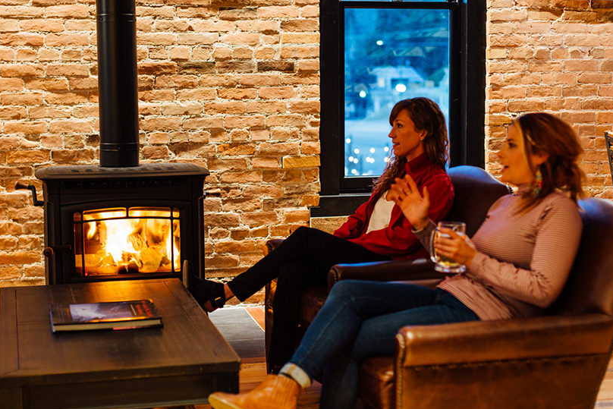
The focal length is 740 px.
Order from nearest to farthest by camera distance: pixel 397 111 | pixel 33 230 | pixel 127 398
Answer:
pixel 127 398 → pixel 397 111 → pixel 33 230

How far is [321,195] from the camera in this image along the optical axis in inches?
173

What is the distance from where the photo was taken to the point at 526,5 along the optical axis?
14.5ft

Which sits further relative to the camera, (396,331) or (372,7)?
(372,7)

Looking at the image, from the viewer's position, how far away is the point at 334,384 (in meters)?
2.24

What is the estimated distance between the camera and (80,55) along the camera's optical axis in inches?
156

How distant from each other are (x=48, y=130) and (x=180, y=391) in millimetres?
2398

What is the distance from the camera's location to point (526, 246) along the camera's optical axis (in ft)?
7.29

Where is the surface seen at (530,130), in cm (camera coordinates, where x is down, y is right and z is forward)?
(-22, 67, 221)

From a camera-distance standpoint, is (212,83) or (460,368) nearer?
(460,368)

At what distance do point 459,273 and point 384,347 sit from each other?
1.10ft

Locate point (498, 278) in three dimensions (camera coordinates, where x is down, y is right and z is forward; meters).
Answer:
(0.21, 0.56, 2.17)

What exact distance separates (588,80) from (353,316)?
2.98 meters

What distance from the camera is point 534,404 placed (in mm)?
2112

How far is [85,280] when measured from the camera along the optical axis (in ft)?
11.4

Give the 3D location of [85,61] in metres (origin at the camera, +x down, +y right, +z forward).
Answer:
(-0.77, -1.19, 3.98)

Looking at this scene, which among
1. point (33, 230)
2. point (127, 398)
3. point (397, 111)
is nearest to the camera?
point (127, 398)

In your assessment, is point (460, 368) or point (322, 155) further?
point (322, 155)

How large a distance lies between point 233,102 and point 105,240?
1.12 metres

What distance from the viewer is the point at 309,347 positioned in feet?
7.21

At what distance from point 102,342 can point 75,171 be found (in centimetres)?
145

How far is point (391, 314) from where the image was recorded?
2307 mm

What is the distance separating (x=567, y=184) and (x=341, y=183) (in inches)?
92.9
